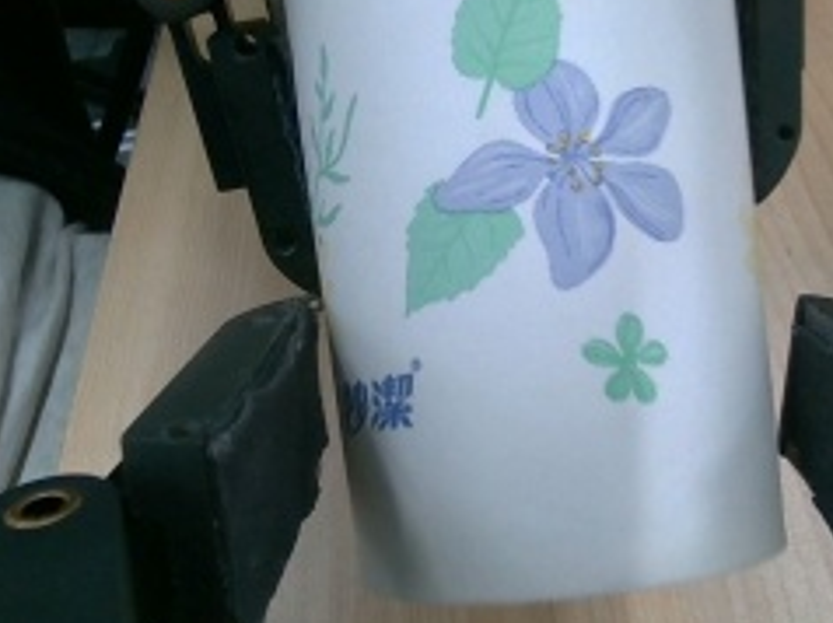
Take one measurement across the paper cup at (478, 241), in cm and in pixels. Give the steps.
True span ≈ 4.6 cm
Edges: (320, 253), (750, 221)
Span in the image = √((750 - 320)² + (253 - 221)²) = 431 px
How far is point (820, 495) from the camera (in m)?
0.088
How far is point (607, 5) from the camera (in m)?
0.073
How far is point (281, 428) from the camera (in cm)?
7.9
